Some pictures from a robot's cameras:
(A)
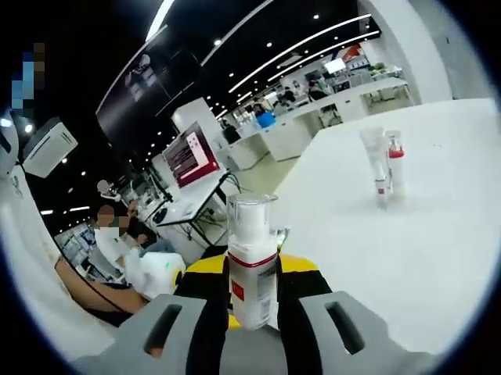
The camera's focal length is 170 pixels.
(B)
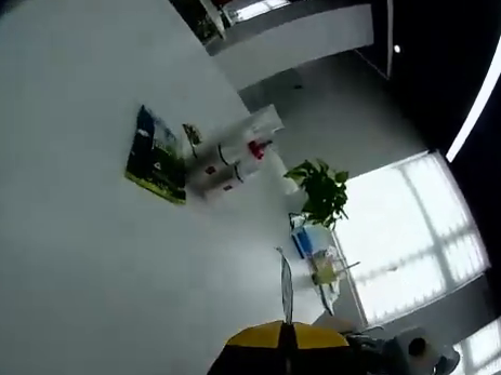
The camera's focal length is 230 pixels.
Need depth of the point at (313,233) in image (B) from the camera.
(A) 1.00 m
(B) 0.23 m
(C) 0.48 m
(A) 1.00 m
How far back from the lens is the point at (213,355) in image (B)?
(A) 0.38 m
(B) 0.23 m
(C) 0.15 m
(B) 0.23 m
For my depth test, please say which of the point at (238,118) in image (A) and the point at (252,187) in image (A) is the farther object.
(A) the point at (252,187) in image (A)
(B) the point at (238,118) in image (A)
(B) the point at (238,118) in image (A)
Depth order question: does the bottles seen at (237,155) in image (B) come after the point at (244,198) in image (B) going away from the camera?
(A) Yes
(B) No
(B) No
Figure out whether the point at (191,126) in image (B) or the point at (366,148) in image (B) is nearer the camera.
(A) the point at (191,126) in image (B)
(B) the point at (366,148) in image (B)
(A) the point at (191,126) in image (B)
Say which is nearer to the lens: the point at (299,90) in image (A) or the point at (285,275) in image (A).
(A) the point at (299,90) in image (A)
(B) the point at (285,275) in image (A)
(B) the point at (285,275) in image (A)
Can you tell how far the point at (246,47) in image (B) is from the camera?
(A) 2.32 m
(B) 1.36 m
(A) 2.32 m
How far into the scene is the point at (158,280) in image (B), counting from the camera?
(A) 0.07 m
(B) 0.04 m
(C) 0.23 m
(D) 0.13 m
(C) 0.23 m
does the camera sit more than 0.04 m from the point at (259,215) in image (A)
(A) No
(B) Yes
(B) Yes
